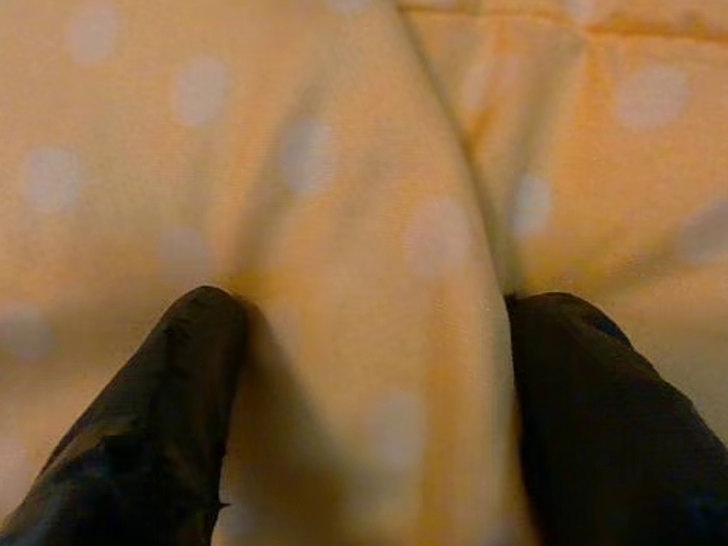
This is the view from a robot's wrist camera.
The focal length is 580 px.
Give me the depth of the surface at (415, 423). I need it in m. Roughly is fine. Answer: 0.09 metres
Could you work out the distance between the surface at (109, 322) and the surface at (415, 423) in m? Roughly is fine. Answer: 0.06 metres
distance camera the surface at (109, 322)
I need it in m. Roughly is fine. Answer: 0.10 metres
Could you check if the surface at (2, 309) is closer to the camera than 0.2 metres? Answer: Yes
Checking: how far is the surface at (342, 396) from my camera right now in m? Roughly is fine. Answer: 0.09 metres
Is the surface at (393, 329) at less than 0.053 metres from the camera? Answer: No
What's the camera depth reading for the surface at (515, 437) in m? Roughly is fine. Answer: 0.09 metres
What depth does the camera see the surface at (341, 291) at in m? Roughly is fine. Answer: 0.09 metres
